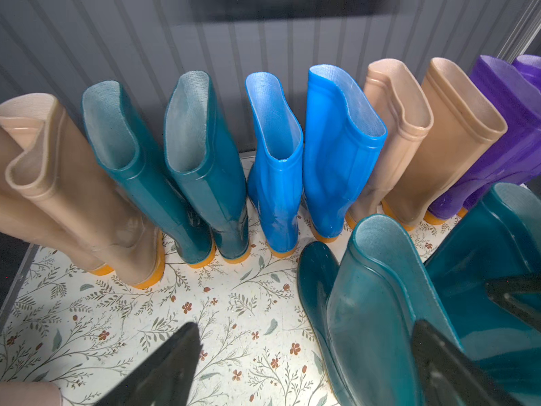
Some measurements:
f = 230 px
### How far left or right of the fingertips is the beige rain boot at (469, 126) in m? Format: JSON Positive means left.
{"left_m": -0.206}

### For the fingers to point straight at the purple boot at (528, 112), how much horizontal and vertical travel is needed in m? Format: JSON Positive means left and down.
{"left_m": -0.282, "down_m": -0.054}

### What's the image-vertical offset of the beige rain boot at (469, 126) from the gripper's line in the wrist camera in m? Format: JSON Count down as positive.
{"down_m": -0.040}

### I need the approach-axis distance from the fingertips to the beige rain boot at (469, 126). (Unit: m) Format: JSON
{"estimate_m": 0.229}

